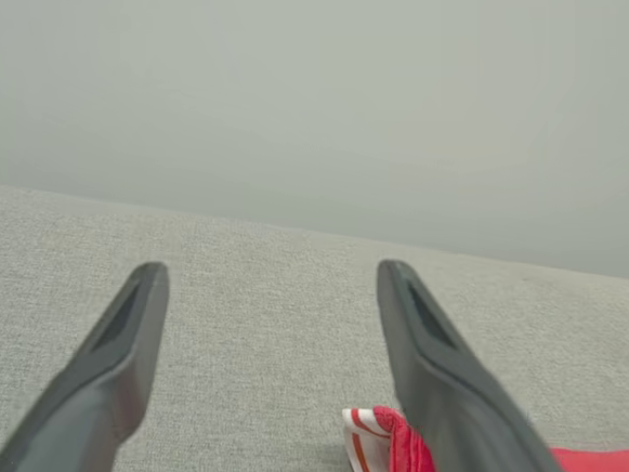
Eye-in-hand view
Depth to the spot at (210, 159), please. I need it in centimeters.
70.5cm

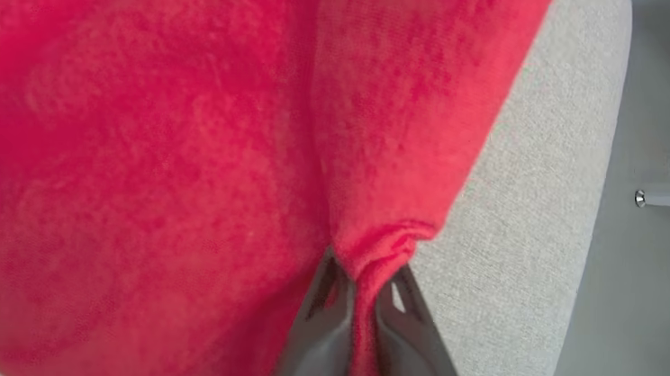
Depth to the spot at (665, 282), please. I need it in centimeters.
113.2cm

